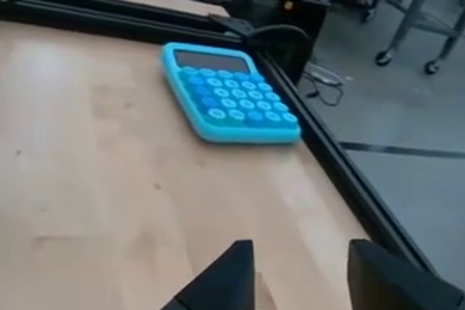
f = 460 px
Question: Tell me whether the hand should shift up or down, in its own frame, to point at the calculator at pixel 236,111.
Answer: down

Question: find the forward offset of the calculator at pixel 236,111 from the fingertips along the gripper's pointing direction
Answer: approx. 12.3in

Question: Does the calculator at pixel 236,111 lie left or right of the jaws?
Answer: left

